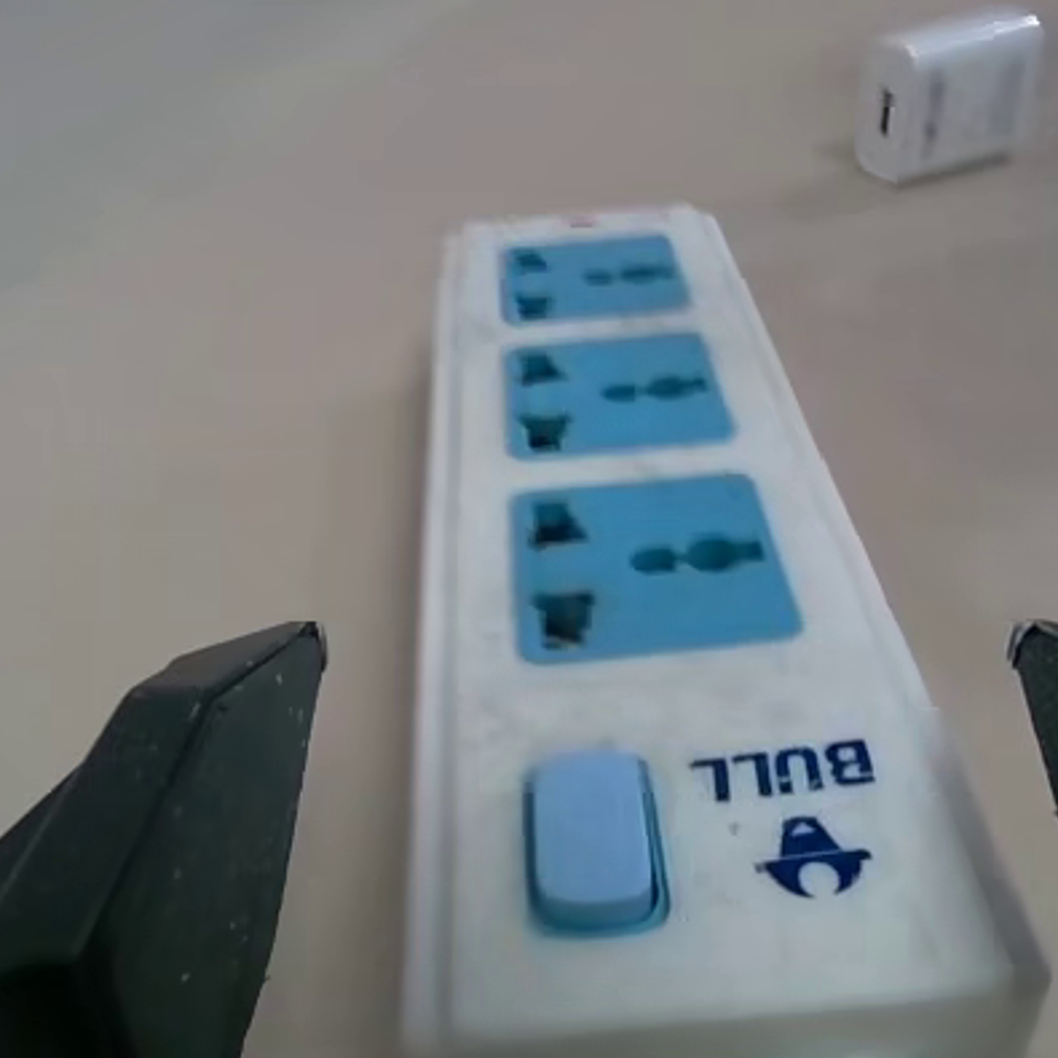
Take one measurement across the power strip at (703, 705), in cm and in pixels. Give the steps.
Real size ≈ 5.6 cm
Edge pixels: (419, 703), (933, 708)
Size in the image = sqrt((933 - 419)^2 + (708 - 703)^2) = 514 px
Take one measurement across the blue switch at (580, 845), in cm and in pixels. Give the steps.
Real size ≈ 1.2 cm
Edge pixels: (530, 851), (657, 836)
Size in the image = sqrt((657 - 530)^2 + (851 - 836)^2) = 128 px
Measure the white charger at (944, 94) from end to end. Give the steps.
Real size ≈ 4.6 cm
Edge pixels: (855, 116), (1038, 73)
Size in the image = sqrt((1038 - 855)^2 + (116 - 73)^2) = 188 px
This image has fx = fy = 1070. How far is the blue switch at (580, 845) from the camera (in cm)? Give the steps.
Depth = focal length * real size / size in the image = 1070 * 1.2 / 128 = 10.0 cm
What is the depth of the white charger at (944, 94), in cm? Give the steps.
Depth = focal length * real size / size in the image = 1070 * 4.6 / 188 = 26.2 cm
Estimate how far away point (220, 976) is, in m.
0.074
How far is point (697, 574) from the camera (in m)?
0.133
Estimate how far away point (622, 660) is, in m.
0.122
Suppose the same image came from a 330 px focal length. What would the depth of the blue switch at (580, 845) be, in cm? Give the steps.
Depth = focal length * real size / size in the image = 330 * 1.2 / 128 = 3.1 cm
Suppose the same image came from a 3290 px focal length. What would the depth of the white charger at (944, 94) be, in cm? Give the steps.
Depth = focal length * real size / size in the image = 3290 * 4.6 / 188 = 80.5 cm
